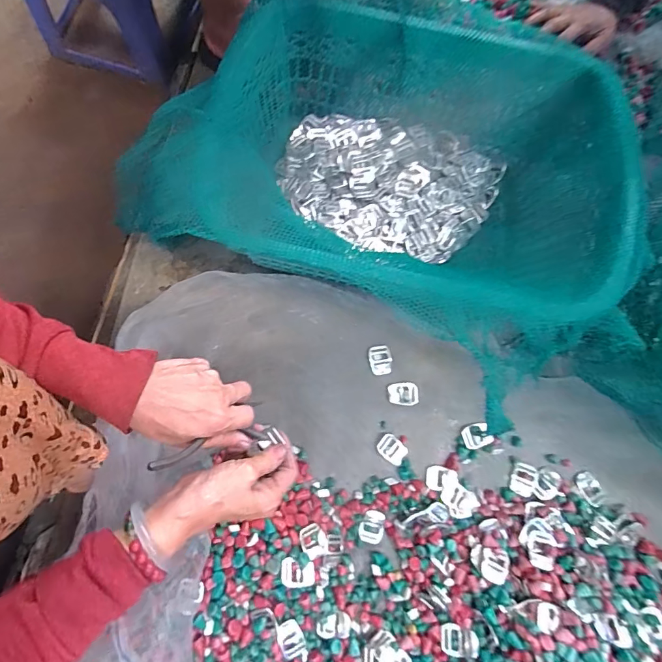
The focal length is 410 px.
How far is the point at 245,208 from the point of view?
39.3 centimetres

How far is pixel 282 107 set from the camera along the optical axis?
1.917 feet

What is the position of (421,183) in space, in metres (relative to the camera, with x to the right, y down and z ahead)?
(0.120, -0.203, 0.565)

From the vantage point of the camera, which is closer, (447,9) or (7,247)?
(447,9)

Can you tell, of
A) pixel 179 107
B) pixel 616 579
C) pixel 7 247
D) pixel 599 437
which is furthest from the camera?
pixel 7 247

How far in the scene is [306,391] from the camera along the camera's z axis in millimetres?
537

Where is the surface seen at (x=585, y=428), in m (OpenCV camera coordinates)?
(0.332, 0.128, 0.589)

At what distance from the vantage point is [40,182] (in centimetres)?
68.0

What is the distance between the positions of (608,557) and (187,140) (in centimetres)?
67.7

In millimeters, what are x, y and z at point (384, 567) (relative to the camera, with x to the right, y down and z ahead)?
(61, 290, 524)

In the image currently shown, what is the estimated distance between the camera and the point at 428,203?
0.561 meters

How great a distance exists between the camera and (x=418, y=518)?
53.2 cm

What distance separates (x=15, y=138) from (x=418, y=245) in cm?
77.4

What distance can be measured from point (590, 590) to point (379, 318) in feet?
1.267

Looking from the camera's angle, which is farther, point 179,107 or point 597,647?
point 597,647

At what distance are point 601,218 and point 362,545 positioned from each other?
478mm

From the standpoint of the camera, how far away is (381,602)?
0.521m

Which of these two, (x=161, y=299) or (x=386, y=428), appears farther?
(x=386, y=428)

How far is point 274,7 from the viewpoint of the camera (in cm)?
45.6

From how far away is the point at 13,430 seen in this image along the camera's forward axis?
0.672ft

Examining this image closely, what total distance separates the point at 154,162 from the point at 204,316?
19.7 centimetres

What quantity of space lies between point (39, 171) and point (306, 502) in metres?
0.739

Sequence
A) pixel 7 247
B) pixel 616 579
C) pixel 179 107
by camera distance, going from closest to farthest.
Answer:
pixel 179 107 → pixel 616 579 → pixel 7 247
